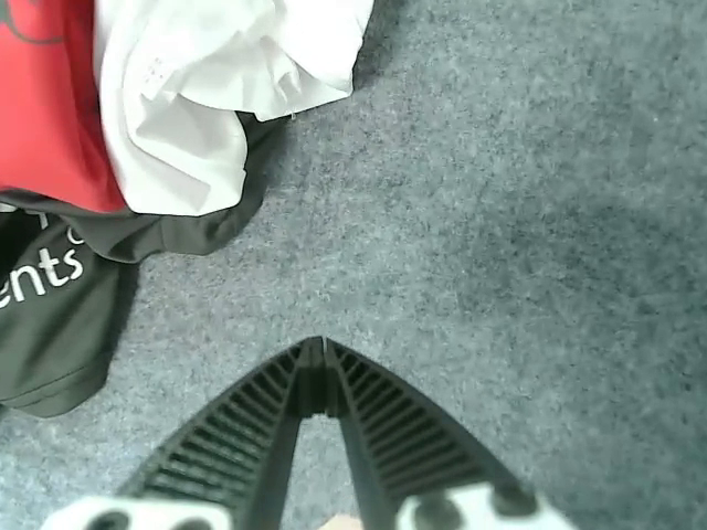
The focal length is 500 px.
What is the distance between the camera and the black shirt at pixel [56, 310] in inches? Return JSON.
Answer: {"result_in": 8.7}
closer to camera: the spot at [505, 268] or the spot at [12, 101]? Return JSON.
Answer: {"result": "spot at [12, 101]"}
distance from the spot at [93, 314] to the black shirt at pixel [56, 310] in inches? Return JSON.
Answer: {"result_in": 0.6}
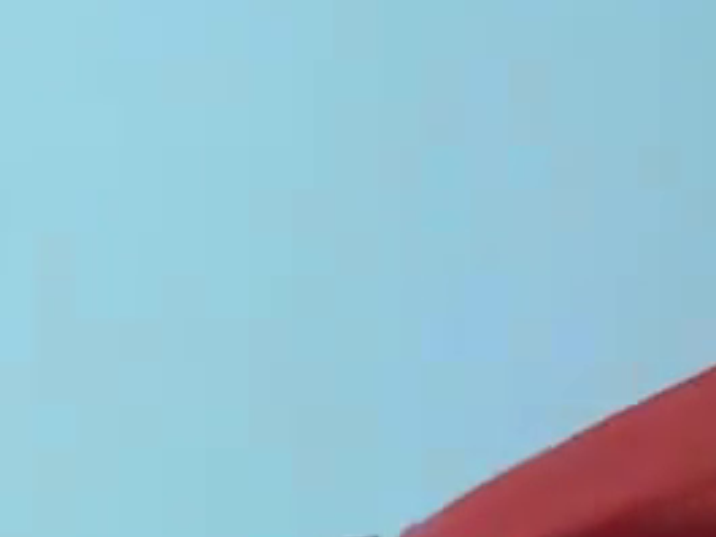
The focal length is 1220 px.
What is the distance between the camera and the spot at [214, 532] in inches? Return JSON.
Answer: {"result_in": 22.7}
distance from the spot at [6, 419] to the spot at [44, 535] in inches? Return JSON.
Answer: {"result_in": 2.3}
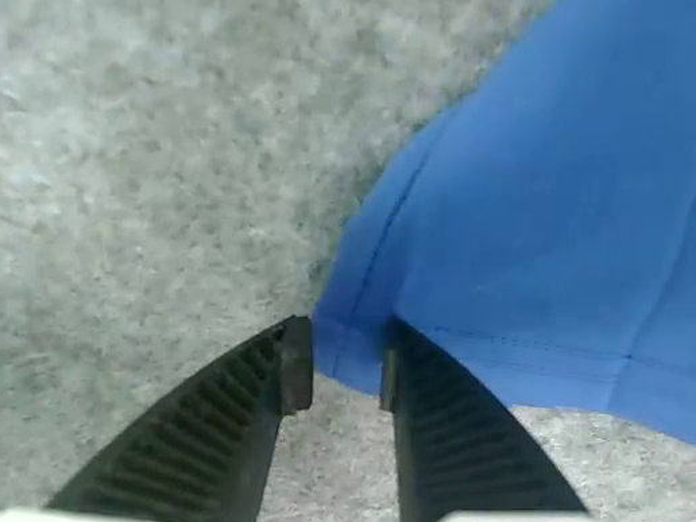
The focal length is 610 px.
What is the distance between the camera and the blue shirt at pixel [556, 184] in inches? Return JSON.
Answer: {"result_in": 4.4}
distance from the spot at [627, 109] to the blue shirt at pixel [556, 184] in inches? Return JSON.
Answer: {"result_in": 0.7}
